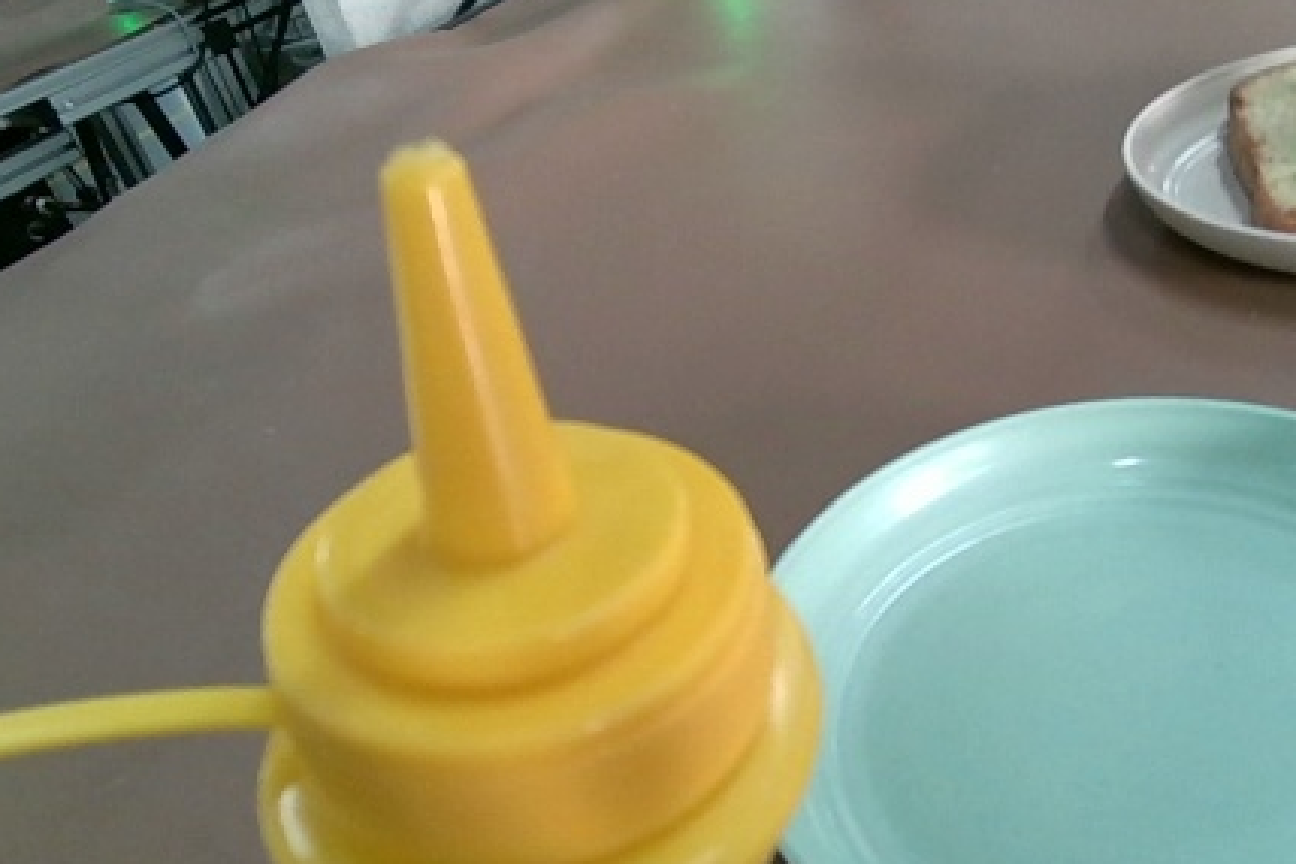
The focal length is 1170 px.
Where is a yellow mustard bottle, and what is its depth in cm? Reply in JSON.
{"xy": [545, 675], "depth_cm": 7.8}
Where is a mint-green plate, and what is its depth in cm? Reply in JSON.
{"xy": [1249, 741], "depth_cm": 27.2}
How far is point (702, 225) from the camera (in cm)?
58.8
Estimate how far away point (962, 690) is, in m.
0.30
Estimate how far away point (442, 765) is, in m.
0.08
